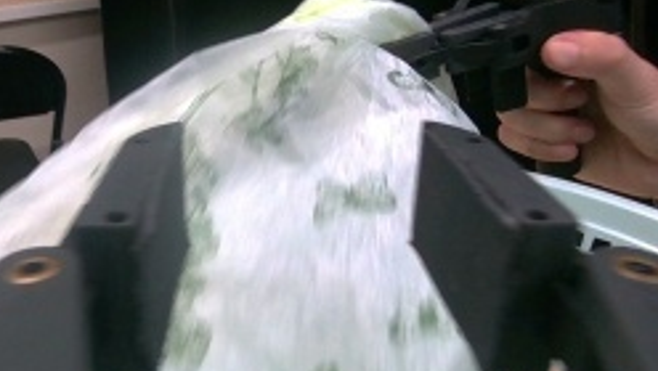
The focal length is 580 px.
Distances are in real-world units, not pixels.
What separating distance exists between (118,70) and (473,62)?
4.715 ft

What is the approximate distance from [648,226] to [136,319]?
0.26 m

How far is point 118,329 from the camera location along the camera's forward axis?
0.248ft

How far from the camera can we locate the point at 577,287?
7.8 cm

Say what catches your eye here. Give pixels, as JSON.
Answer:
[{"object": "bag", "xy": [309, 213]}]

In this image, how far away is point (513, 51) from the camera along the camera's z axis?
295mm

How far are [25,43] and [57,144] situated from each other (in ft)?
1.99

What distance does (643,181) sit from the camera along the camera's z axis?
1.189ft

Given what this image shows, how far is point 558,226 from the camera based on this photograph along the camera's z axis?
0.08m

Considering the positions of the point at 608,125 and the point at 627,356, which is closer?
the point at 627,356

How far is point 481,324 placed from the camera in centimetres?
8.9

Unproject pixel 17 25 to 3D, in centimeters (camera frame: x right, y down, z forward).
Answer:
(-91.4, -46.9, 154.8)

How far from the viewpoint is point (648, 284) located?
7.4 centimetres

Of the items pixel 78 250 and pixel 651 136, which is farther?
pixel 651 136

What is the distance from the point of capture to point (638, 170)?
359mm

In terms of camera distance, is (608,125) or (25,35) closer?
(608,125)

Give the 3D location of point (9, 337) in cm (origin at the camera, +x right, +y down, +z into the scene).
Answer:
(-3.2, 1.5, 5.5)
